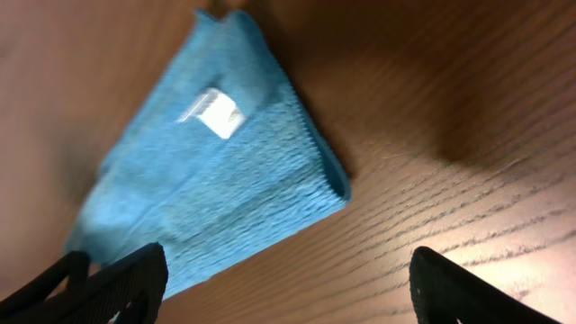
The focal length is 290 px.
Input: Which lies at the greater depth: the spot at pixel (162, 306) or the spot at pixel (562, 35)?
Output: The spot at pixel (162, 306)
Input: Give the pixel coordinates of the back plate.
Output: Back plate not found
Input: how far away is the spot at pixel (21, 234) from the camera in this shot
Spell it out.
Output: Forty-five centimetres
Input: Give the pixel coordinates of the white tag.
Output: (219, 112)
